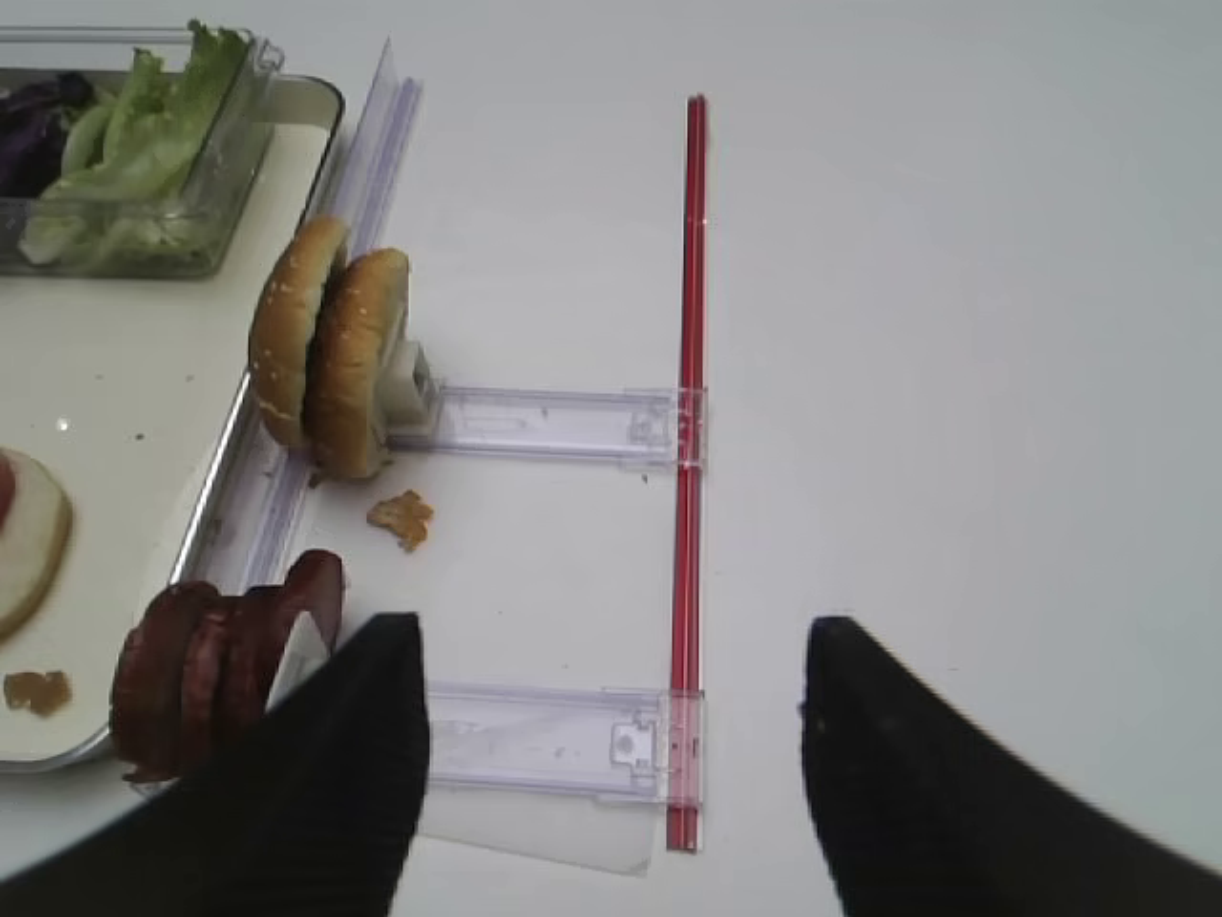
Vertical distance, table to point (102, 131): 3.5 cm
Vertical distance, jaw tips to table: 21.3 cm
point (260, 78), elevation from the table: 3.9 cm
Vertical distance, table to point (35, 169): 2.9 cm
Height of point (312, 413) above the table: 5.4 cm
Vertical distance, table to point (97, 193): 3.6 cm
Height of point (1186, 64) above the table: 0.0 cm
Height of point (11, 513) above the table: 1.6 cm
